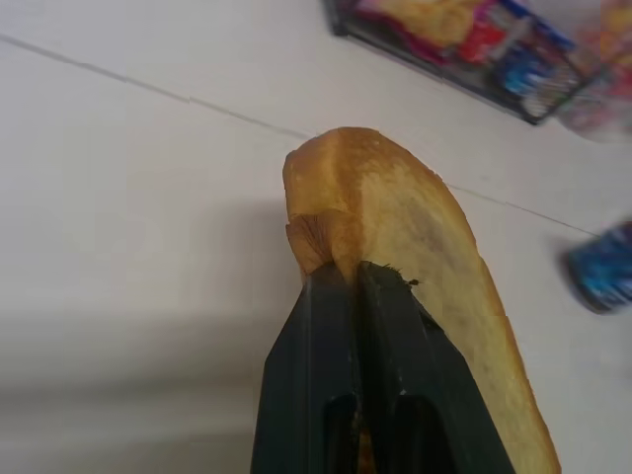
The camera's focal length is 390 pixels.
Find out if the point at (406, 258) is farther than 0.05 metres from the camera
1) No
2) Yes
2
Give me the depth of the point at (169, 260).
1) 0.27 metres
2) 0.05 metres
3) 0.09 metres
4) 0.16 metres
4
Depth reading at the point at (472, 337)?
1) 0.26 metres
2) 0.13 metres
2
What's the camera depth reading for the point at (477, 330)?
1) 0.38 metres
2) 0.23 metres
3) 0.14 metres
3
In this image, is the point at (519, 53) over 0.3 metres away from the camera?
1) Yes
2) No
1
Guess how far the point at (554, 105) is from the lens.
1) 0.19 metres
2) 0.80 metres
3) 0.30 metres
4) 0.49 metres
4
